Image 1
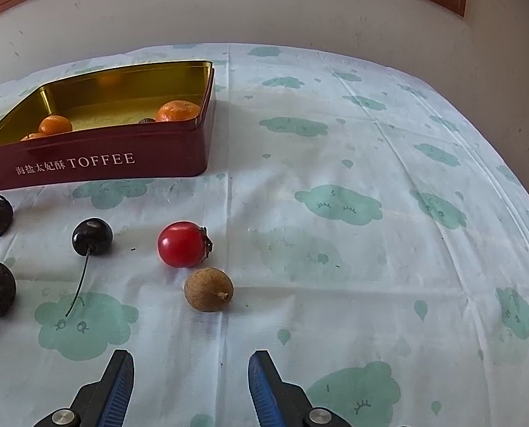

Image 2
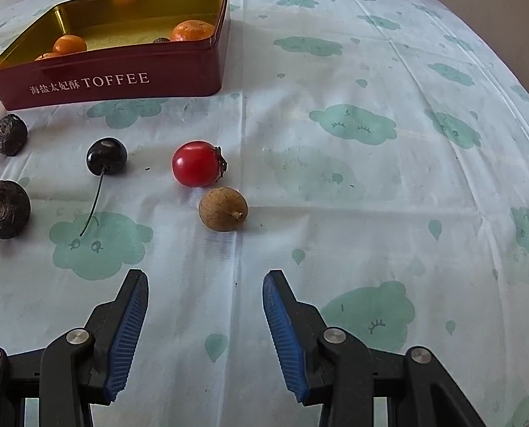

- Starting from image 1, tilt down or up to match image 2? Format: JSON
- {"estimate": "down"}
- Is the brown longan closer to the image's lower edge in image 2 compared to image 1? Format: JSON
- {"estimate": "no"}
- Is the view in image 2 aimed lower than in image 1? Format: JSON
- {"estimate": "yes"}
